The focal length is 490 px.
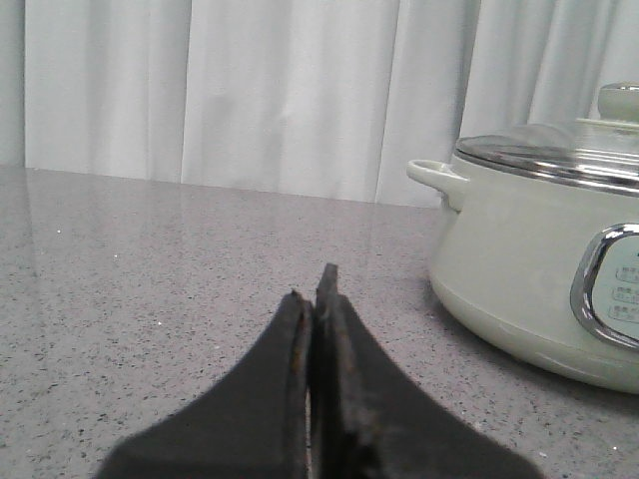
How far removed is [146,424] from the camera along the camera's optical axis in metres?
0.25

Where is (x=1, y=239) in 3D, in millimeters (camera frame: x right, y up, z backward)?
(-315, -22, -488)

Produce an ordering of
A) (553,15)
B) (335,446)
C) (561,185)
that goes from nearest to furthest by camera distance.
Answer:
1. (335,446)
2. (561,185)
3. (553,15)

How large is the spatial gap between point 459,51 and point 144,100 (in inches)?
18.94

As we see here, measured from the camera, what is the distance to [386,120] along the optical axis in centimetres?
75.7

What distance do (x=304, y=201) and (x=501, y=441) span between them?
53.5 cm

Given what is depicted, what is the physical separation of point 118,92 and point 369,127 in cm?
38.7

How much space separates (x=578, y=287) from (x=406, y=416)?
10.22 inches

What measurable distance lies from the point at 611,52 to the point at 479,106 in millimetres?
204

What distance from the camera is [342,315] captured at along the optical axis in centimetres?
11.0

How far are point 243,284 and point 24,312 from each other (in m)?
0.16

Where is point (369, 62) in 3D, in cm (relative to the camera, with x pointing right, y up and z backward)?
(7.4, 23.1, -73.2)

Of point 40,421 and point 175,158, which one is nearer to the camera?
point 40,421

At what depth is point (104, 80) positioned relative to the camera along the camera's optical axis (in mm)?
743

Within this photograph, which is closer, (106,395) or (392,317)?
(106,395)

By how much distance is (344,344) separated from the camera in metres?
0.10

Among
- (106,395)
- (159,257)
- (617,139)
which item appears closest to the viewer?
(106,395)

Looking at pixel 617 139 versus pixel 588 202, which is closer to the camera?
pixel 588 202

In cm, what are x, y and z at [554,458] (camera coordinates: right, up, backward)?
(11.9, -12.3, -25.2)

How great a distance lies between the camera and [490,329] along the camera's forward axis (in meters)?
0.33

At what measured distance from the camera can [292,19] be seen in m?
0.72

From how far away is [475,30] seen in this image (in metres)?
0.72

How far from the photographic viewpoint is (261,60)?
28.93 inches
